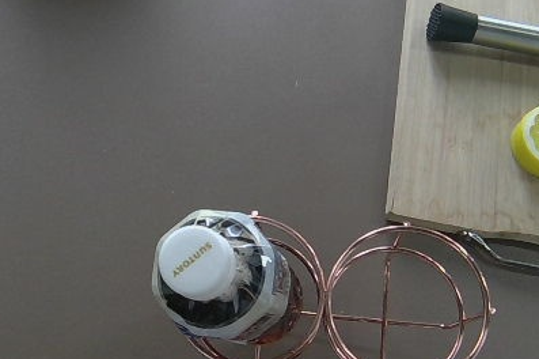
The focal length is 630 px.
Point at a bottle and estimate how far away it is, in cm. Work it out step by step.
Location: (221, 280)
Edges: (175, 322), (274, 245)
Size in the image = √((274 − 175)² + (322 − 245)²) = 125 px
Actual size ≈ 6.6 cm
Depth = focal length × actual size ÷ size in the image = 630 × 6.6 ÷ 125 = 33.3 cm
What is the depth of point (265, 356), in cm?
47.8
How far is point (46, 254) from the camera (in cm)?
49.3
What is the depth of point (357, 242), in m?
0.506
